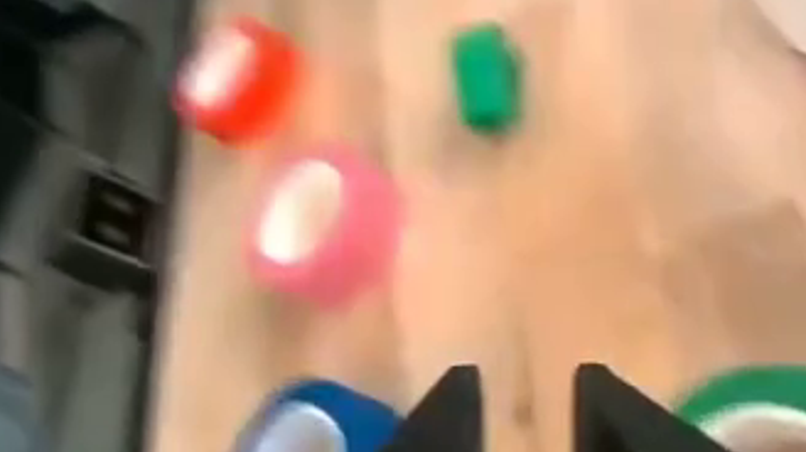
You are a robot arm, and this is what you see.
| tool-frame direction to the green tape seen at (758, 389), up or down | Down. |
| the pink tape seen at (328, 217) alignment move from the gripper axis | 63 millimetres left; 27 millimetres down. |
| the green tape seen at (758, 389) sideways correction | 52 millimetres right. |
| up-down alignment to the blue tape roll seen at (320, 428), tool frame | 78 millimetres down. |
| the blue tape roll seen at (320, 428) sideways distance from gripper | 58 millimetres left. |
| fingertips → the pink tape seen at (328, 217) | 204 millimetres. |
